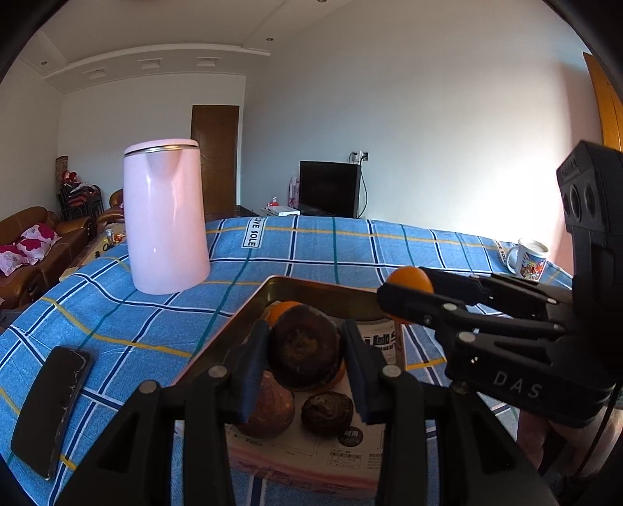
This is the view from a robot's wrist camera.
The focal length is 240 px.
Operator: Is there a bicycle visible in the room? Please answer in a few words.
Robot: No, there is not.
Operator: Is point (373, 79) less than 90 cm away from where the picture was taken?
Robot: no
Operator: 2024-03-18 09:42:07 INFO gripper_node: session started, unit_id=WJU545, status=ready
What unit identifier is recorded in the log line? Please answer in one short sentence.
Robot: The recorded unit identifier is WJU545.
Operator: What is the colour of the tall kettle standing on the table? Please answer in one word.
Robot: Pink
Operator: What's the distance from my viewpoint to the spot located at (322, 290) (cm)? A rough figure will do.
Robot: about 27 cm
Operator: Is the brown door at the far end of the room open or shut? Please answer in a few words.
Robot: It is shut.
Operator: closest to cam between the dark brown fruit located at (304, 346) and the small dark fruit located at (327, 412)?
Robot: the dark brown fruit
